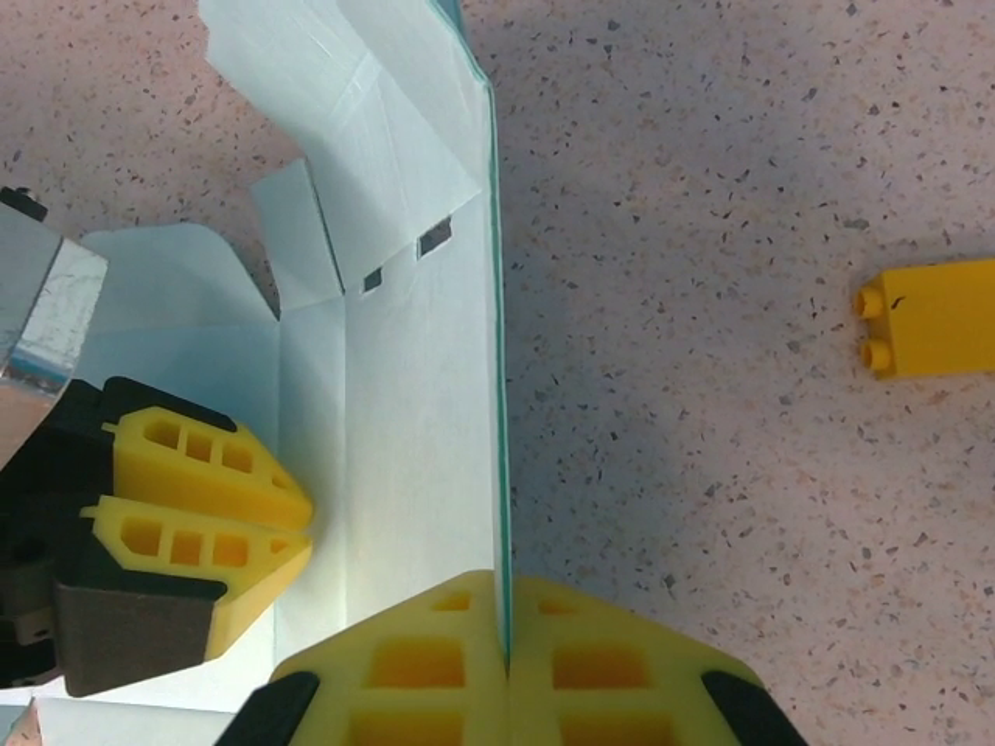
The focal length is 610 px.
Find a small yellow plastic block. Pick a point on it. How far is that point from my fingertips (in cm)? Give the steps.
Where the fingertips would meet: at (508, 605), depth ~ 9.3 cm
Small yellow plastic block: at (927, 314), depth ~ 17.2 cm
Ahead = object depth - fingertip depth = 17.2 - 9.3 = 7.9 cm
Right of the fingertips ~ 12.1 cm
Down from the fingertips ~ -5.3 cm
Distance = sqrt(ahead**2 + right**2 + down**2) = sqrt(7.9**2 + 12.1**2 + (-5.3)**2) = 15.4 cm
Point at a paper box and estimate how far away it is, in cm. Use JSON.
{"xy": [370, 387], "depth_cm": 17.7}
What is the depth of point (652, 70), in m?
0.21
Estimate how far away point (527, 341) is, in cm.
21.0
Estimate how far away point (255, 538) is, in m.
0.17
